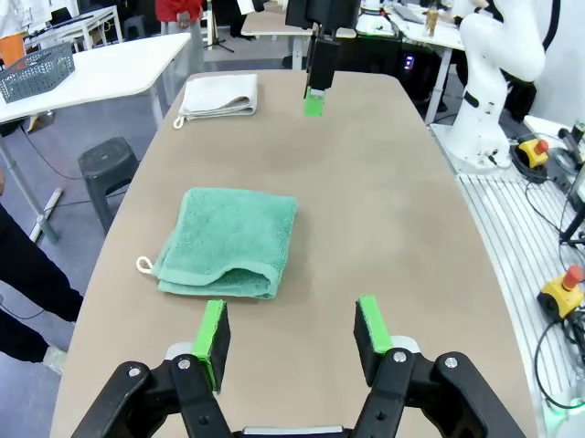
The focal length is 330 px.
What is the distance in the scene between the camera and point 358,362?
1.159 ft

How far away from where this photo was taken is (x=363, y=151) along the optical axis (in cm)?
61.9

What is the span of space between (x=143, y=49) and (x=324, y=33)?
110.7 cm

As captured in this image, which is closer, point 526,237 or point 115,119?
point 526,237

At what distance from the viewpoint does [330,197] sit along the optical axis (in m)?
0.531

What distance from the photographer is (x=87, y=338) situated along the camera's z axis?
1.173ft

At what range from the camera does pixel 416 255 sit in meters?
0.456

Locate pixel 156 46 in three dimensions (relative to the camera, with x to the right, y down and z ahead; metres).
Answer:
(-0.542, -0.723, 1.128)

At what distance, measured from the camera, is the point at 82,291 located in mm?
1397

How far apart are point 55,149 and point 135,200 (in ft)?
8.140

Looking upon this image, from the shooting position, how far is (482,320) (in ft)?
1.254

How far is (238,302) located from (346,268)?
5.94 inches

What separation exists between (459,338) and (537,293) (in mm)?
367

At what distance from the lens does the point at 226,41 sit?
364.9cm

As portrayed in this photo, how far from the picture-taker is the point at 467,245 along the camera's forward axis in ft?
1.532

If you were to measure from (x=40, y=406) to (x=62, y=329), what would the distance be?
396 millimetres

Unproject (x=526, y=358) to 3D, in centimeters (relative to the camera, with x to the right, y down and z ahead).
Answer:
(43.9, 24.8, 47.0)

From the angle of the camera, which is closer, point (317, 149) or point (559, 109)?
point (317, 149)

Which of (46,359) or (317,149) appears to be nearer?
(317,149)

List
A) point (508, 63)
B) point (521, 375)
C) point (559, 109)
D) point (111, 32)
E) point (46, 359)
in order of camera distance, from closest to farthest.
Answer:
point (521, 375), point (508, 63), point (46, 359), point (559, 109), point (111, 32)

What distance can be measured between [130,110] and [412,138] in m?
2.664

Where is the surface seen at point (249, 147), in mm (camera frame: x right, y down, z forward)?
(-79, -149, 620)

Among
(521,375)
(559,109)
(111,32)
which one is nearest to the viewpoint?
(521,375)
